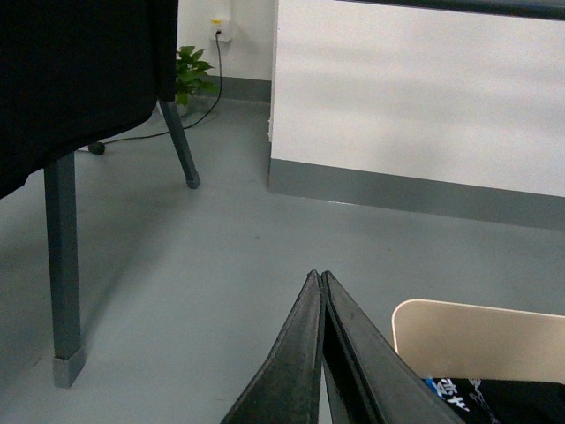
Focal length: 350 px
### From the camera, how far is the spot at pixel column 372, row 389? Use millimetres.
~60 mm.

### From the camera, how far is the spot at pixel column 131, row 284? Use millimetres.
~806 mm.

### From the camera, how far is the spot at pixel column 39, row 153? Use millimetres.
~354 mm.

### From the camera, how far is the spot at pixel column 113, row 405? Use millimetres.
~594 mm.

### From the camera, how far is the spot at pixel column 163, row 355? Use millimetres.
~673 mm.

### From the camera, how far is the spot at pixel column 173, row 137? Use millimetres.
~965 mm.

